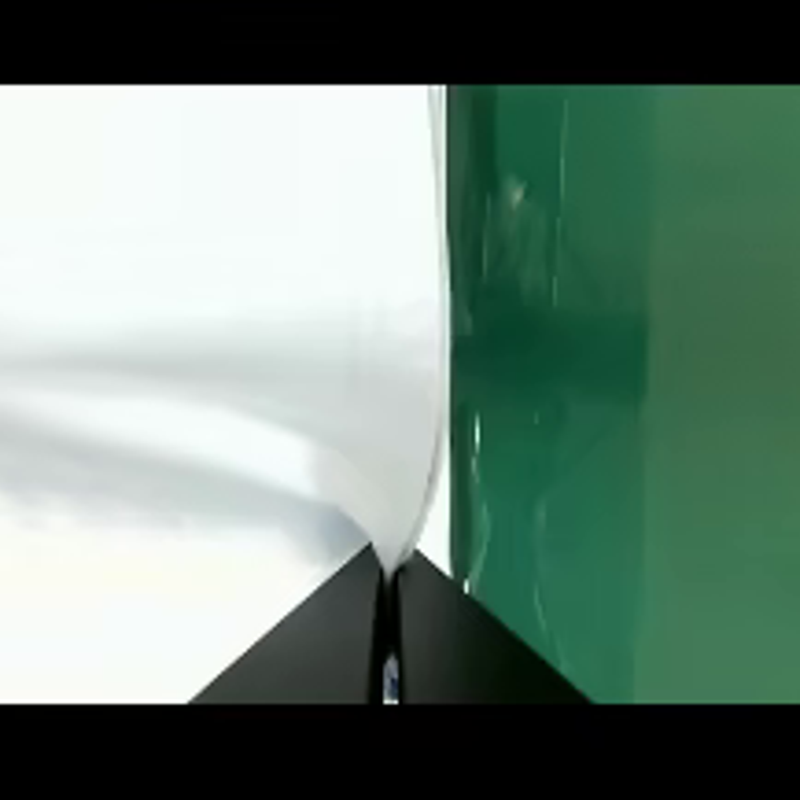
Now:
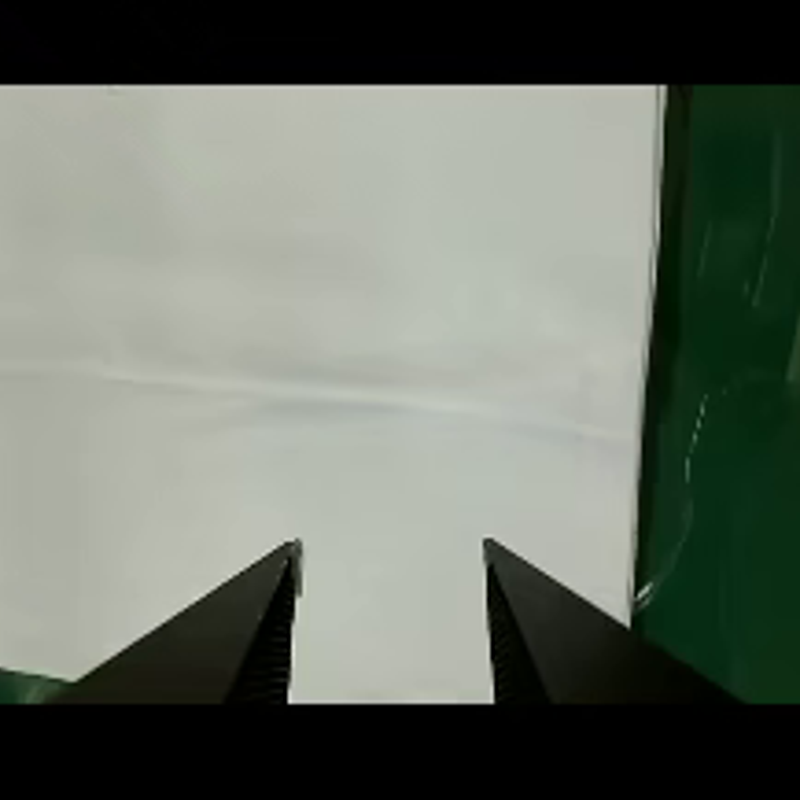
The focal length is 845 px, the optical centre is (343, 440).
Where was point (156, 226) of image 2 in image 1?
out of view
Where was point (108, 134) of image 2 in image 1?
out of view
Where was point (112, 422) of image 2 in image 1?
out of view
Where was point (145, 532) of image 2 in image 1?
out of view
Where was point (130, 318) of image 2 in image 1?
out of view
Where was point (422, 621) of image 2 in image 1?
out of view
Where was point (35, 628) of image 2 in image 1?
out of view
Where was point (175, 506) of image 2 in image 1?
out of view
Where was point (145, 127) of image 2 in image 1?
out of view
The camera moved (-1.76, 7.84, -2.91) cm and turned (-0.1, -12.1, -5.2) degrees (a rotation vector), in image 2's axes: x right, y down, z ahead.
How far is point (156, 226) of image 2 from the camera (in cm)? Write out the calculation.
In image 1: out of view, so can't triangulate
Estimated depth ≈ 35.5 cm
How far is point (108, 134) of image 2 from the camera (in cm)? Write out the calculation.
In image 1: out of view, so can't triangulate
Estimated depth ≈ 35.1 cm
